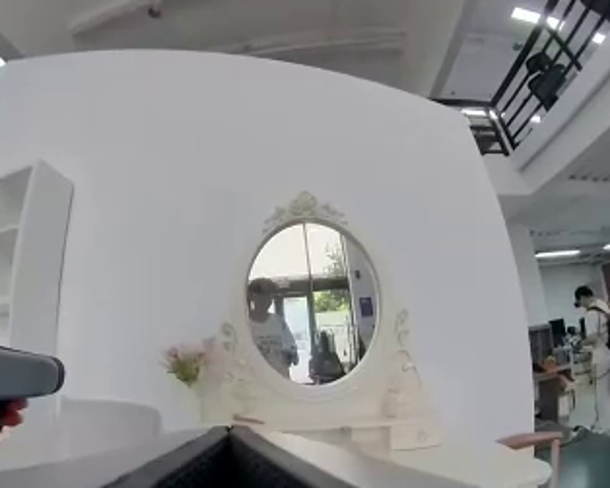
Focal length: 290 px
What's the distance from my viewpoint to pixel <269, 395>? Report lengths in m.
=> It's about 0.872 metres away.
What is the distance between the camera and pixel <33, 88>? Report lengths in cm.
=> It's 148.2 centimetres away.
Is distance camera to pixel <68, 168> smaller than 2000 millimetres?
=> Yes.
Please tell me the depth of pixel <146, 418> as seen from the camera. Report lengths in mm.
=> 810 millimetres from the camera.
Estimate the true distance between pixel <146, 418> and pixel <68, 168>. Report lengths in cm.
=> Roughly 131.1 centimetres.
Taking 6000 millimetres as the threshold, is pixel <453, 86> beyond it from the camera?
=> No.
